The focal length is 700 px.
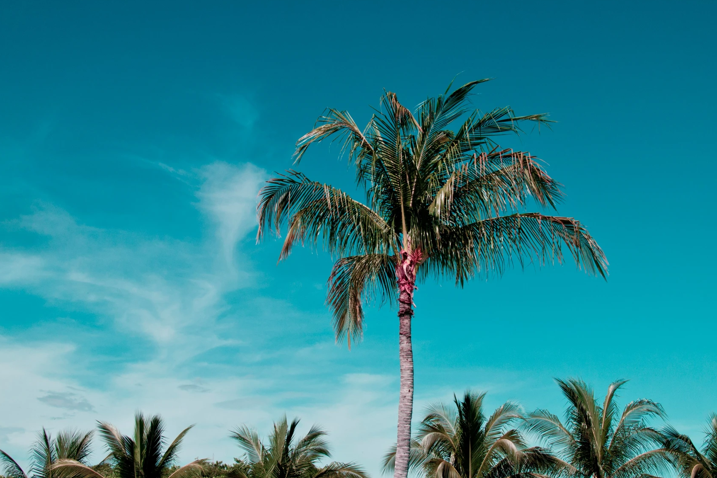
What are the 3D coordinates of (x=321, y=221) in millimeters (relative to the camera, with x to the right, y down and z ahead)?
(-683, -330, 13113)

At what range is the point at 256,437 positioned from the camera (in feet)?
71.6

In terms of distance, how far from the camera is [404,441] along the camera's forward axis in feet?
38.8

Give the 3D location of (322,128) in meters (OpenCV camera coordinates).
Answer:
(-0.64, -2.00, 12.76)

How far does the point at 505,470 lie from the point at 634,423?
14.8ft

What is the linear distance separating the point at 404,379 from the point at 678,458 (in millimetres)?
12837

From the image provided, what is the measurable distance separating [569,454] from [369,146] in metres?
13.5

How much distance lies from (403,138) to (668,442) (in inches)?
567

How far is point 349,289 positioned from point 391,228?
157 cm

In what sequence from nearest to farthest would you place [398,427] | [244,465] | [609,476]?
[398,427] < [609,476] < [244,465]

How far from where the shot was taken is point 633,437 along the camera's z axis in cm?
2104

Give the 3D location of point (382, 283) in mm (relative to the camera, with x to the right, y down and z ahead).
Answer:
(469, 835, 13208)

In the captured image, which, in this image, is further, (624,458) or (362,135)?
(624,458)

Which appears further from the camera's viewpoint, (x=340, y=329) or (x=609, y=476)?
(x=609, y=476)

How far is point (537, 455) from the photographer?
19.9 m

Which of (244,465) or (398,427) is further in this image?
(244,465)

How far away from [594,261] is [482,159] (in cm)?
266

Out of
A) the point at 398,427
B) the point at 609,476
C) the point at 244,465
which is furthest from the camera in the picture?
the point at 244,465

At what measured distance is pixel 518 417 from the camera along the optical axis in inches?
834

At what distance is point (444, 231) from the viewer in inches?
509

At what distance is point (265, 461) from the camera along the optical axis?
21322 millimetres

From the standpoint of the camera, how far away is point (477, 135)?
12.5 meters

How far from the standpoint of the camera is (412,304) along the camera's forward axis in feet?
40.2
